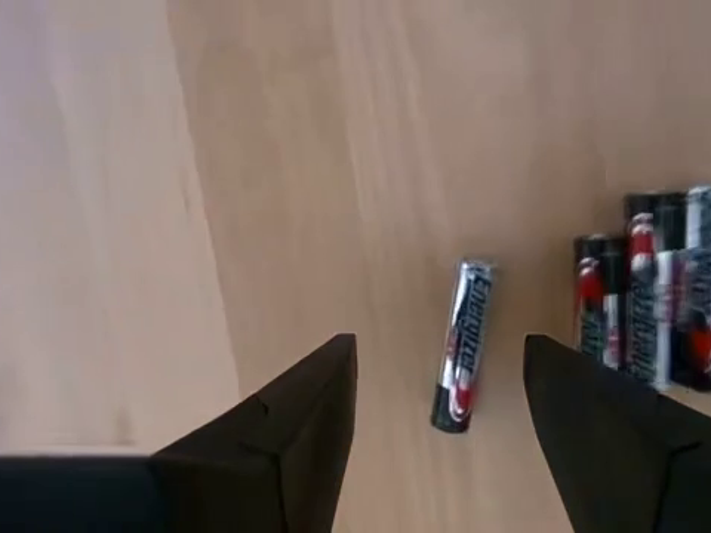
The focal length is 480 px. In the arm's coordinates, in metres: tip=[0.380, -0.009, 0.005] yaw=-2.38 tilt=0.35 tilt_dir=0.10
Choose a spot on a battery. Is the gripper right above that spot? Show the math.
Battery: at (452, 409)
Where the gripper would land: (458, 346)
Error right in the picture ≈ -0.001 m
Error up in the picture ≈ -0.016 m
Picture right, in the arm's axes = (cos(yaw), sin(yaw)) = (cos(-2.38), sin(-2.38)) = (-0.724, -0.690)
Picture up, in the arm's axes = (-sin(yaw), cos(yaw)) = (0.690, -0.724)
Move = error right × picture right + error up × picture up = -0.001 × (-0.724, -0.690) + (-0.016) × (0.690, -0.724) = (-0.010, 0.012) m
New position = tip + move = (0.380, -0.009) + (-0.010, 0.012) = (0.370, 0.003) m
Distance to move = √((-0.010)² + 0.012²) = 0.016 m
Lined up (within 0.02 m)? 0.016 < 0.02, so yes
